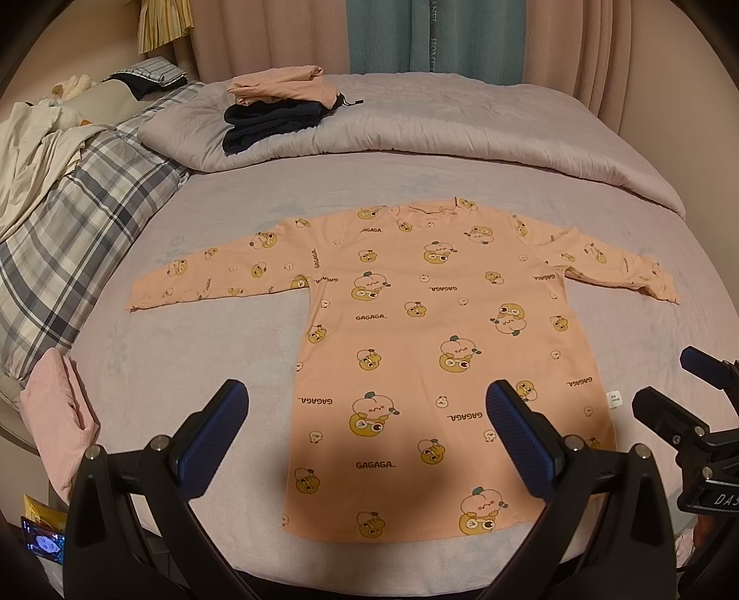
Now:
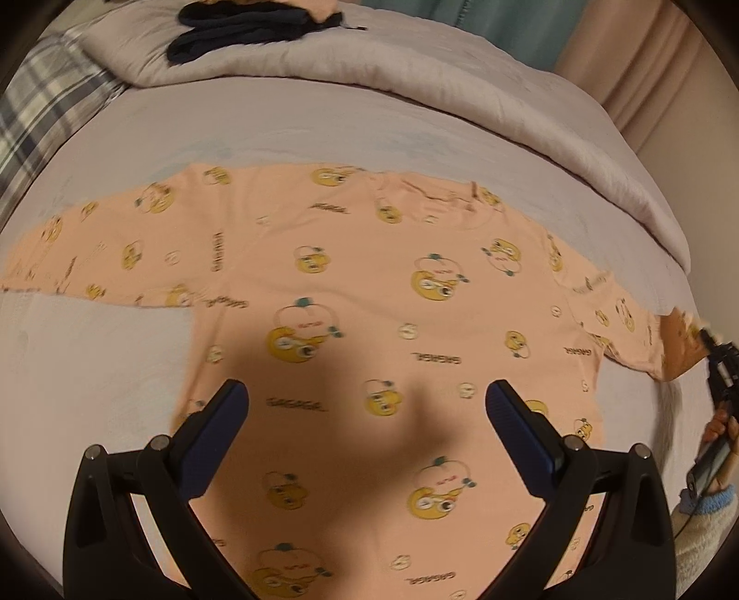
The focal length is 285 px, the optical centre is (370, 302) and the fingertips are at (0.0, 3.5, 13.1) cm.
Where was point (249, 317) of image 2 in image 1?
[339, 285]
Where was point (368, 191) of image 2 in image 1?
[391, 217]
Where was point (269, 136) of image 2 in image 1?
[324, 197]
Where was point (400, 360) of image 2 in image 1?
[422, 291]
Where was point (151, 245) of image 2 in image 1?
[271, 263]
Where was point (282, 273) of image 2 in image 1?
[353, 263]
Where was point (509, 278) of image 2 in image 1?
[485, 245]
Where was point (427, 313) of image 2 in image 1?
[434, 269]
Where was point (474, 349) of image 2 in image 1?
[465, 283]
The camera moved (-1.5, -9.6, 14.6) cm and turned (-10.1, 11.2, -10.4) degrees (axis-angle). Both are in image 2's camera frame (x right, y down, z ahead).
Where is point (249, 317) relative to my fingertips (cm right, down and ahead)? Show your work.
Same point in image 1: (339, 285)
Lens distortion: small
Corrected for the turn = (339, 285) rotated by (10.1, -11.2, 10.4) degrees = (288, 221)
Shift in y = 221 − 317 = -96 px
Pixels from centre = 221 − 302 = -81 px
Depth = (focal length × move down − pixels from centre × move ahead) / shift = (285 × (-9.6) − (-81) × 14.6) / (-96) = (-2736 − (-1182.6)) / (-96) = -1553.4 / (-96) = 16.2 cm
Right of the camera ≈ -7.4 cm
Down from the camera ≈ 0.9 cm
From the fingertips = (right, down, depth) − fingertips = (-7.4, 0.9, 16.2) − (0.0, 3.5, 13.1) = (-7.4, -2.6, 3.1) cm
Would the fingertips close on that exact spot? no
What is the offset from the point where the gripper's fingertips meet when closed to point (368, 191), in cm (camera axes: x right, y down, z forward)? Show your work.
Same point in image 1: (391, 217)
Lens distortion: too large to triangulate
Depth by eye ≈ 22.3 cm
Right of the camera ≈ -0.2 cm
Down from the camera ≈ -9.2 cm
From the fingertips = (right, down, depth) − fingertips = (-0.2, -9.2, 22.3) − (0.0, 3.5, 13.1) = (-0.2, -12.7, 9.2) cm
Would the fingertips close on that exact spot? no
